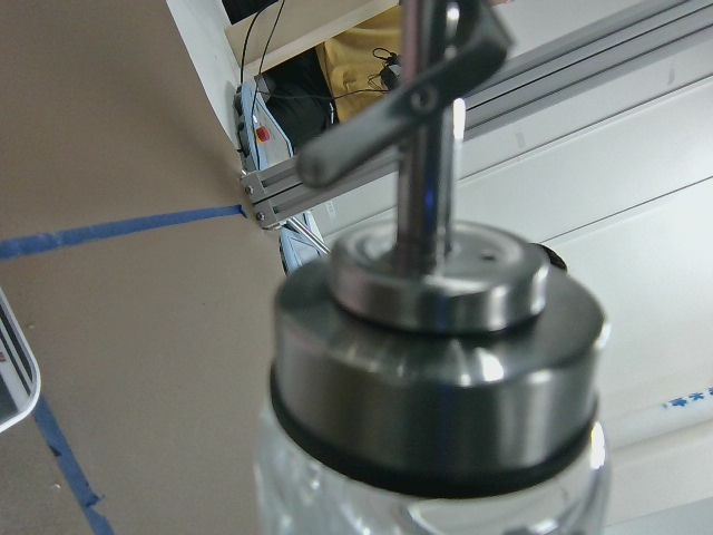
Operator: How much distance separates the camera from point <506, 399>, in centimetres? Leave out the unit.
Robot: 16.0
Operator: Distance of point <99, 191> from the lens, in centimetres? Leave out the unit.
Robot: 34.5
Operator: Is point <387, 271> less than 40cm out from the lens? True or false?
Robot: true
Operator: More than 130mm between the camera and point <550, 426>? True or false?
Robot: true
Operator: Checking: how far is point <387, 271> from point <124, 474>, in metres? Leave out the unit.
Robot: 0.195
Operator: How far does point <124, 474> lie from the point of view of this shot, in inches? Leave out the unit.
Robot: 10.7
